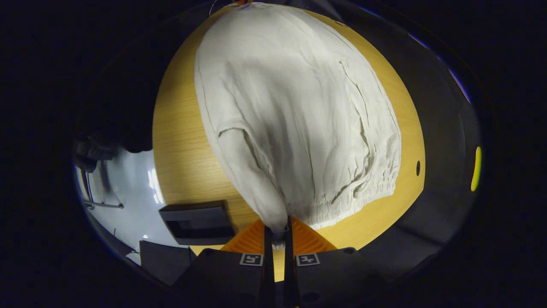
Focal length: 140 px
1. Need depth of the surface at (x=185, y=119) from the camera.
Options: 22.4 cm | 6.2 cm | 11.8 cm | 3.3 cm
11.8 cm
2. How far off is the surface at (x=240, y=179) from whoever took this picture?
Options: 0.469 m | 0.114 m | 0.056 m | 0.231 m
0.114 m
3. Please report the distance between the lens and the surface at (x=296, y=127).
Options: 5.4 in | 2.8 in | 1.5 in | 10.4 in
5.4 in
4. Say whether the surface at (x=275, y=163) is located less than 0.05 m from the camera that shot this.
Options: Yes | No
No
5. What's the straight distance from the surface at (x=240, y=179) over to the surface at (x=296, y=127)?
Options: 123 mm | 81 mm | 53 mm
81 mm
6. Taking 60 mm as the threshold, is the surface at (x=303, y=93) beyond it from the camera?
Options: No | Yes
Yes
